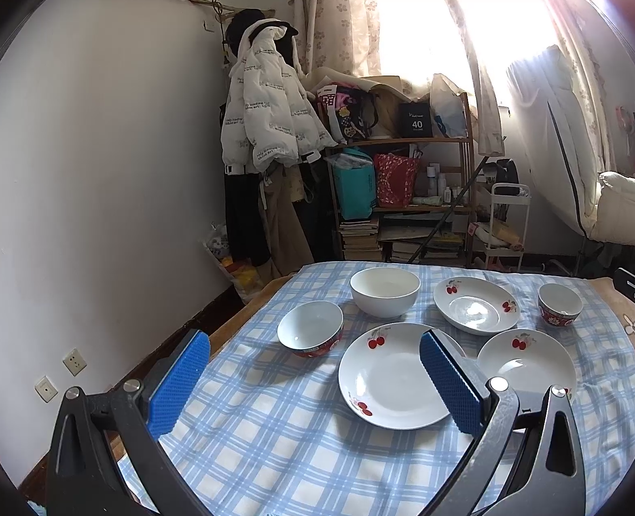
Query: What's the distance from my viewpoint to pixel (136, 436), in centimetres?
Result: About 4.0cm from the camera.
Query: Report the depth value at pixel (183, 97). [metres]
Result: It's 0.951m away.
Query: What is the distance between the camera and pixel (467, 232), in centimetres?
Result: Somewhere near 107.7cm.
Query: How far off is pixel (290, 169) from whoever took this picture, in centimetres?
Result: Somewhere near 116.5cm.
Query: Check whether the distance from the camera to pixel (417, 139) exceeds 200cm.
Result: no
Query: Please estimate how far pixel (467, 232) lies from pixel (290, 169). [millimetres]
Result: Approximately 933mm.
